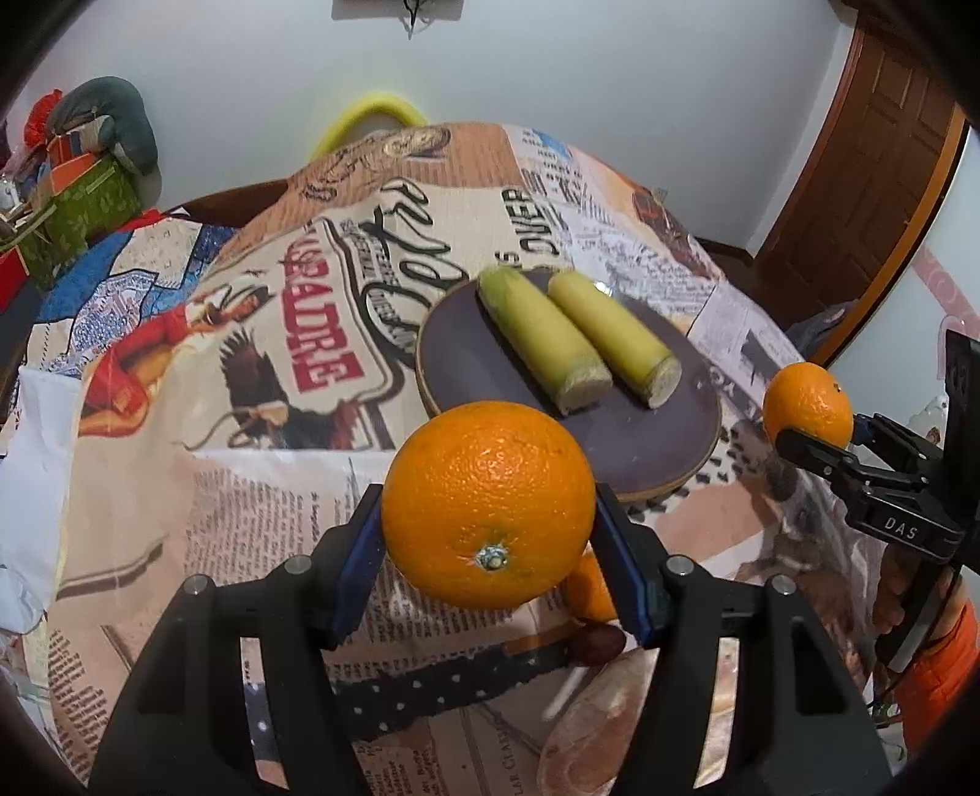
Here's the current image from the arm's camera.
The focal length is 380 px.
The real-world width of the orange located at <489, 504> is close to 6 cm.
